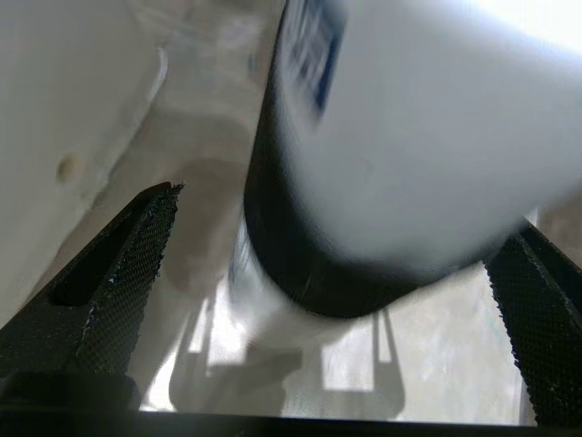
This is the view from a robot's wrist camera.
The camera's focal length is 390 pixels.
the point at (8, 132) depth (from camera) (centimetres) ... 19
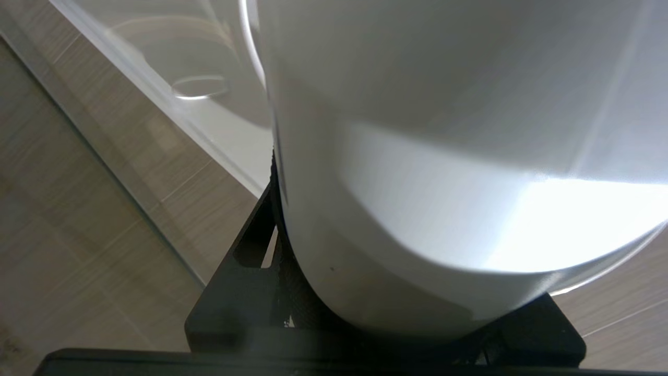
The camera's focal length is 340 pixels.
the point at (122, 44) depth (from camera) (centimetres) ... 26
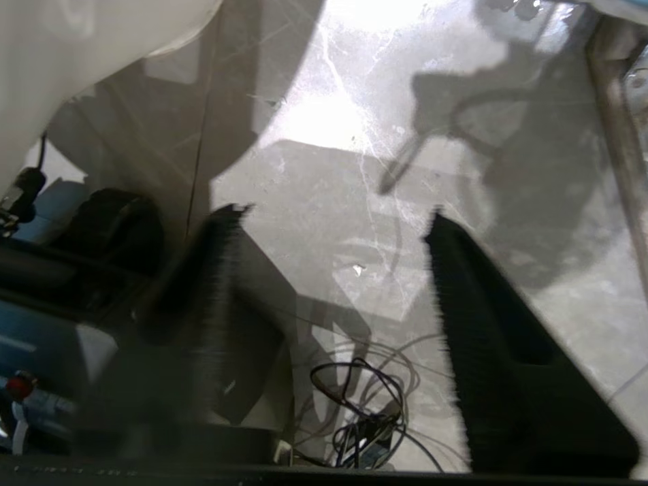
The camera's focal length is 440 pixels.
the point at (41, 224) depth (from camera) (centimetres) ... 43
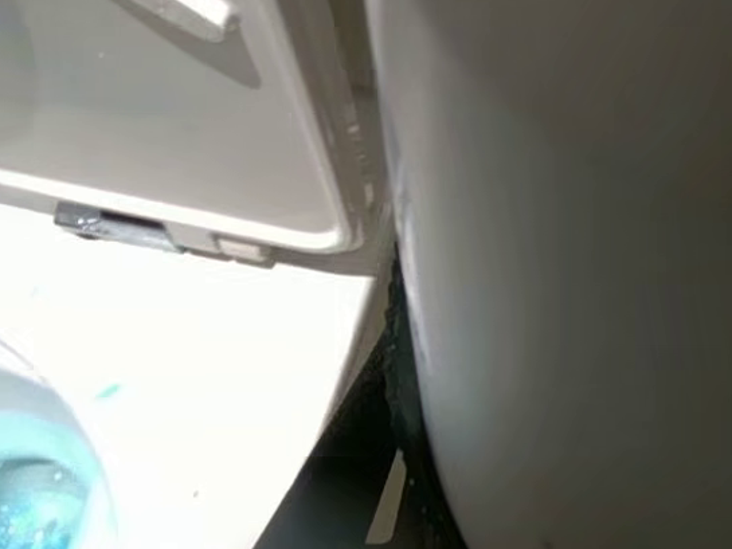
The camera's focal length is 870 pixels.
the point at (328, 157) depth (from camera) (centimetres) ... 33
